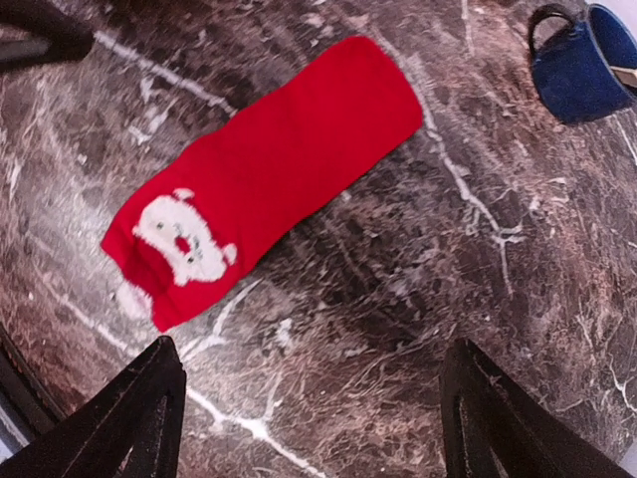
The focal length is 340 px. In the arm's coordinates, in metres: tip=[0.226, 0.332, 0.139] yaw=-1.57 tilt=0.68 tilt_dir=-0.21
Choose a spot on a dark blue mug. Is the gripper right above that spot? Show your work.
Dark blue mug: pixel (582, 65)
Spot straight below the gripper: (279, 301)
Error right in the image ≈ 0.215 m
Error up in the image ≈ 0.167 m
Image right, in the arm's axes = (cos(yaw), sin(yaw)) = (cos(-1.57), sin(-1.57)) = (0.001, -1.000)
Image up, in the arm's axes = (-sin(yaw), cos(yaw)) = (1.000, 0.001)
Move = error right · image right + error up · image up = 0.215 · (0.001, -1.000) + 0.167 · (1.000, 0.001) = (0.167, -0.215) m
Target = tip + move = (0.226, 0.332) + (0.167, -0.215) = (0.393, 0.117) m
Length of the move = √(0.167² + (-0.215)²) = 0.272 m
Lined up (within 0.02 m)? 0.272 ≥ 0.02, so no
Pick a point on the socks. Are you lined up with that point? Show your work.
Socks: pixel (280, 190)
Spot straight below the gripper: (279, 301)
Error right in the image ≈ -0.001 m
Error up in the image ≈ 0.066 m
Image right, in the arm's axes = (cos(yaw), sin(yaw)) = (cos(-1.57), sin(-1.57)) = (0.001, -1.000)
Image up, in the arm's axes = (-sin(yaw), cos(yaw)) = (1.000, 0.001)
Move = error right · image right + error up · image up = -0.001 · (0.001, -1.000) + 0.066 · (1.000, 0.001) = (0.066, 0.001) m
Target = tip + move = (0.226, 0.332) + (0.066, 0.001) = (0.292, 0.333) m
Length of the move = √(0.066² + 0.001²) = 0.066 m
Lined up (within 0.02 m)? 0.066 ≥ 0.02, so no
